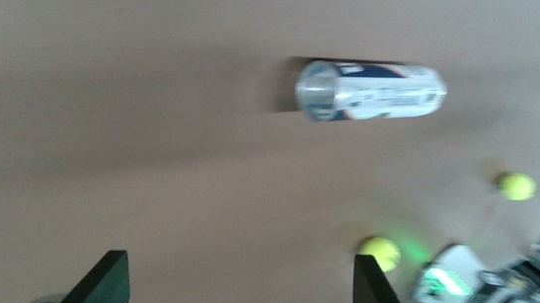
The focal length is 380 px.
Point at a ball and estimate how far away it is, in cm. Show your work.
Location: (379, 247)
Edge pixels: (364, 240), (398, 263)
Size in pixels = √((398 - 364)² + (263 - 240)²) = 41 px
True size ≈ 8.4 cm
Depth = focal length · true size / size in pixels = 380 · 8.4 / 41 = 77.9 cm
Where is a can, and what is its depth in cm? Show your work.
Location: (334, 91)
Edge pixels: (371, 63), (371, 117)
Size in pixels = 117 - 63 = 54 px
True size ≈ 7.0 cm
Depth = focal length · true size / size in pixels = 380 · 7.0 / 54 = 49.3 cm
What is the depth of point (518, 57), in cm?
74.9
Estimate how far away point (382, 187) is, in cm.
72.2
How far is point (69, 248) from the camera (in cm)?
44.4
